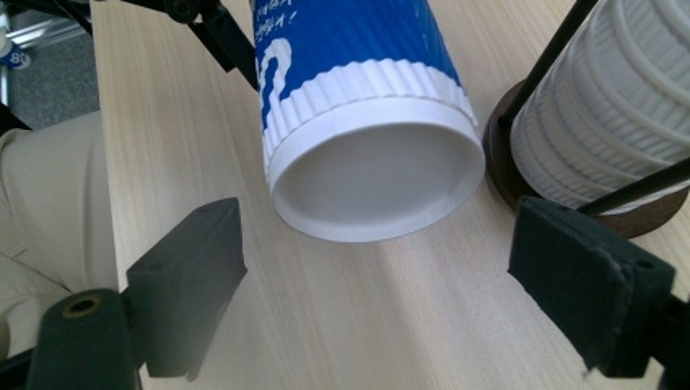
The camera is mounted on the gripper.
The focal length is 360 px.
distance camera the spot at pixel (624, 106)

Close to 121 millimeters.

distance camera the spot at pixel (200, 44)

Close to 256 millimeters.

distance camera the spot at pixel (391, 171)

Close to 96 millimeters.

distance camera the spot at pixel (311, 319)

Close to 191 millimeters.

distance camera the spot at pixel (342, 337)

Close to 187 millimeters.

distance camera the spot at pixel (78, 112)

Close to 1123 millimeters.

